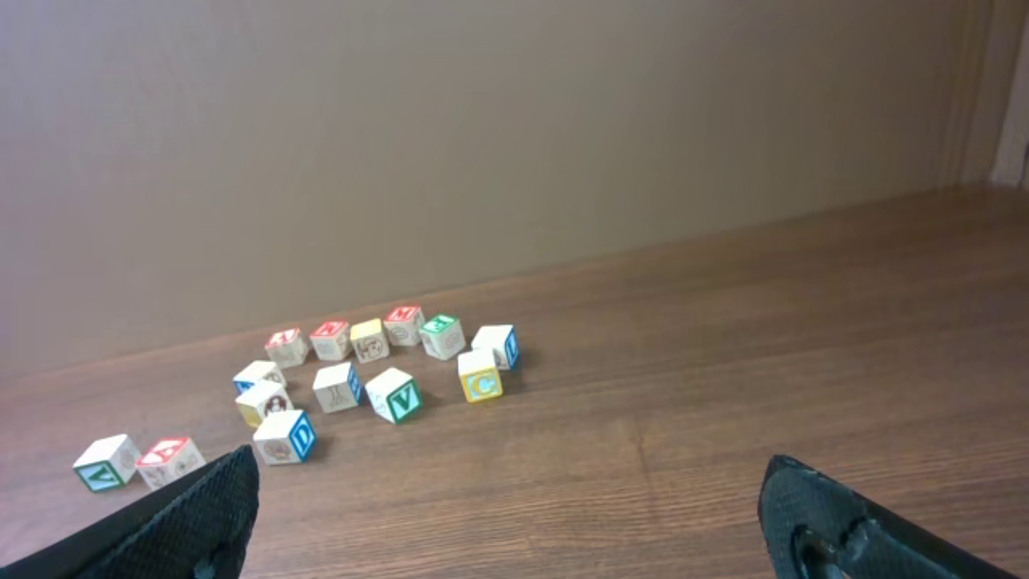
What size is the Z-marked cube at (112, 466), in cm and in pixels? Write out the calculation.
Actual size ≈ 4.6 cm
Edge pixels: (90, 444), (128, 482)
Size in the image = √((128 - 90)² + (482 - 444)²) = 54 px
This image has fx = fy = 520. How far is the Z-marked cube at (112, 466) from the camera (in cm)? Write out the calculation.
Depth = focal length · actual size / size in the image = 520 · 4.6 / 54 = 44.3 cm
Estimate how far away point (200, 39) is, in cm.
51.7
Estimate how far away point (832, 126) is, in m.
0.563
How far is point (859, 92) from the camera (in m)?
0.548
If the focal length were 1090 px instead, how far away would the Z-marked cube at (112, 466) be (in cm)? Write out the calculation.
Depth = focal length · actual size / size in the image = 1090 · 4.6 / 54 = 92.9 cm
